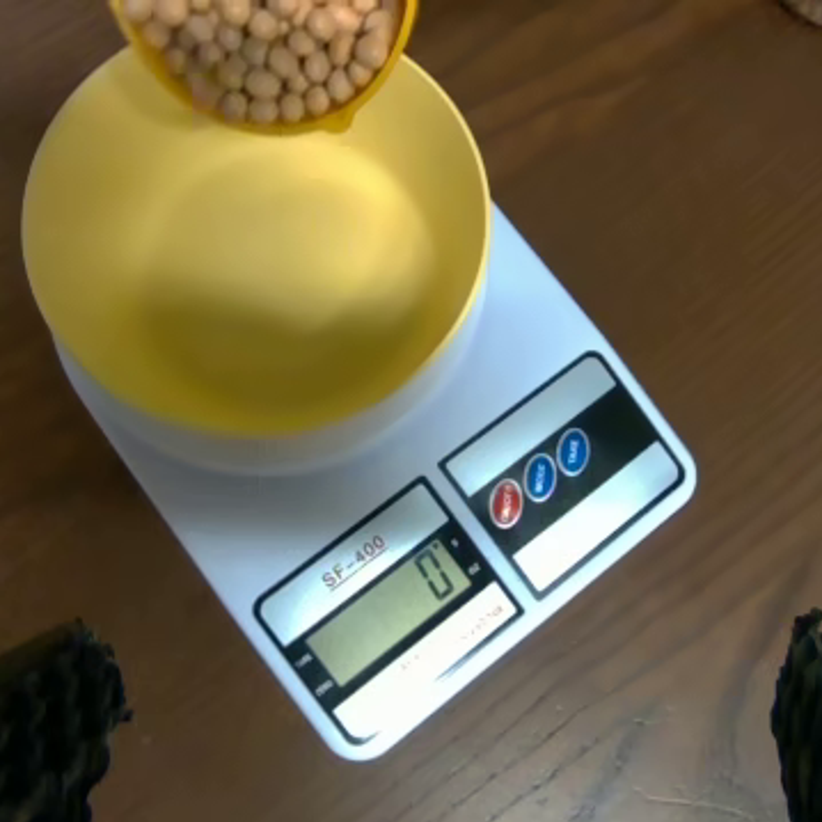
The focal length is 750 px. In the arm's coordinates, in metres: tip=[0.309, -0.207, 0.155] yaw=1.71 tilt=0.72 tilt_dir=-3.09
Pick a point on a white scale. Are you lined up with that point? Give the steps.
White scale: at (390, 562)
Going straight down, the gripper lands at: (414, 638)
Error right in the picture ~ -0.008 m
Error up in the picture ~ 0.023 m
Picture right, in the arm's axes = (cos(yaw), sin(yaw)) = (cos(1.71), sin(1.71)) = (-0.139, 0.990)
Picture up, in the arm's axes = (-sin(yaw), cos(yaw)) = (-0.990, -0.139)
Move = error right * picture right + error up * picture up = -0.008 * (-0.139, 0.990) + 0.023 * (-0.990, -0.139) = (-0.022, -0.011) m
Target = tip + move = (0.309, -0.207) + (-0.022, -0.011) = (0.287, -0.218) m
Distance to move = sqrt((-0.022)**2 + (-0.011)**2) = 0.025 m
Lined up (within 0.02 m)? 0.025 >= 0.02, so no
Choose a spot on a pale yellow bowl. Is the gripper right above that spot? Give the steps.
Pale yellow bowl: at (257, 264)
Going straight down, the gripper lands at: (414, 638)
Error right in the picture ~ -0.052 m
Error up in the picture ~ 0.113 m
Picture right, in the arm's axes = (cos(yaw), sin(yaw)) = (cos(1.71), sin(1.71)) = (-0.139, 0.990)
Picture up, in the arm's axes = (-sin(yaw), cos(yaw)) = (-0.990, -0.139)
Move = error right * picture right + error up * picture up = -0.052 * (-0.139, 0.990) + 0.113 * (-0.990, -0.139) = (-0.105, -0.067) m
Target = tip + move = (0.309, -0.207) + (-0.105, -0.067) = (0.204, -0.274) m
Distance to move = sqrt((-0.105)**2 + (-0.067)**2) = 0.125 m
Lined up (within 0.02 m)? 0.125 >= 0.02, so no
